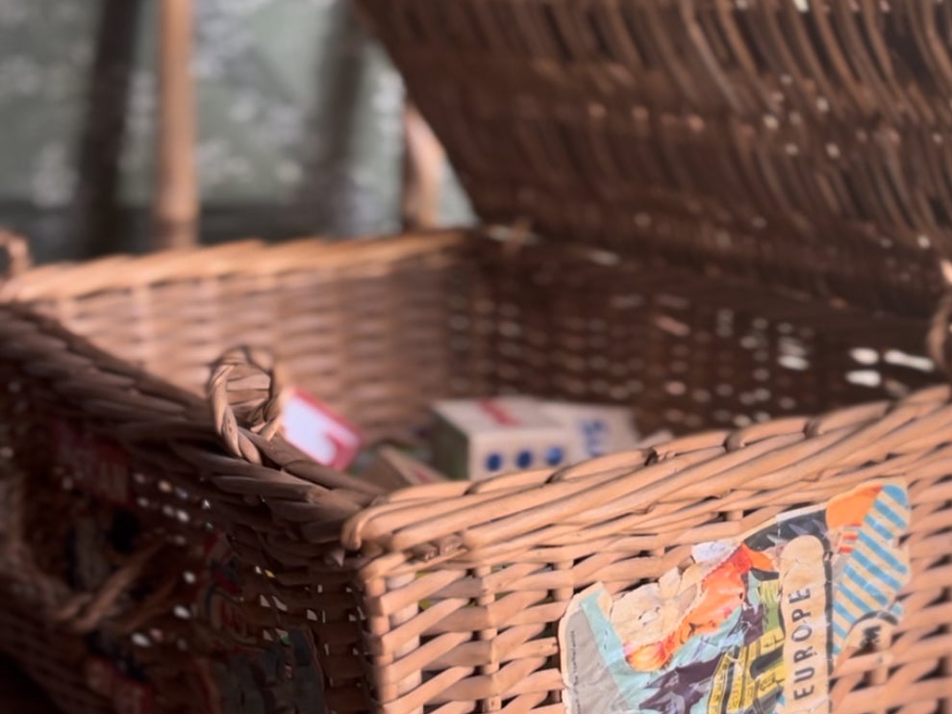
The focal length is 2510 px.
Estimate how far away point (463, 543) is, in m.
0.798
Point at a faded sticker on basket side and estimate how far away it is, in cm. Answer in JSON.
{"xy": [726, 653], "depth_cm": 87.5}
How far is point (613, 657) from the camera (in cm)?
84.6
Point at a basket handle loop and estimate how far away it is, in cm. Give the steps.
Location: (246, 400)
Edge pixels: (244, 345), (248, 460)
Span in pixels = sqrt((248 - 244)^2 + (460 - 345)^2) = 115 px
Real span ≈ 4.0 cm
Distance from the camera = focal length * real span / span in pixels = 2510 * 4.0 / 115 = 87.3 cm
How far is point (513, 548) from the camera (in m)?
0.812
